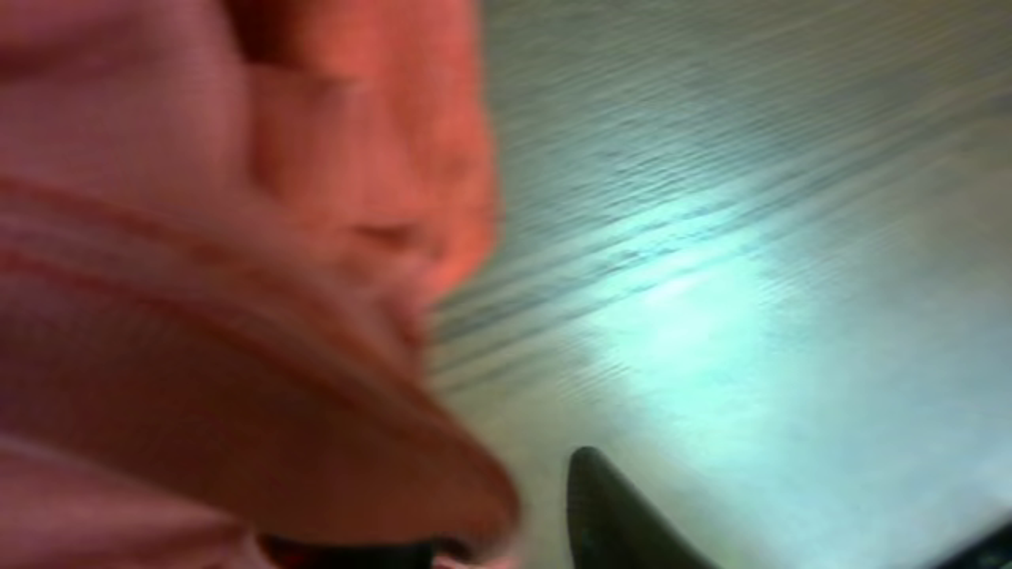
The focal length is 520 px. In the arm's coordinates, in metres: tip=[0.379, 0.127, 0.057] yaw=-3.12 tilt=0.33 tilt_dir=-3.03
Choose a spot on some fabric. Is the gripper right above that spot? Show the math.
Fabric: at (328, 141)
Going straight down, the gripper lands at: (432, 323)
Gap right in the image ≈ -0.023 m
Gap up in the image ≈ 0.054 m
Image right, in the arm's axes = (cos(yaw), sin(yaw)) = (cos(-3.12), sin(-3.12)) = (-1.000, -0.022)
Image up, in the arm's axes = (-sin(yaw), cos(yaw)) = (0.022, -1.000)
Move = gap right · image right + gap up · image up = -0.023 · (-1.000, -0.022) + 0.054 · (0.022, -1.000) = (0.024, -0.053) m
Target = tip + move = (0.379, 0.127) + (0.024, -0.053) = (0.403, 0.074) m
Distance to move = √(0.024² + (-0.053)²) = 0.058 m
Lined up (within 0.02 m)? 0.058 ≥ 0.02, so no
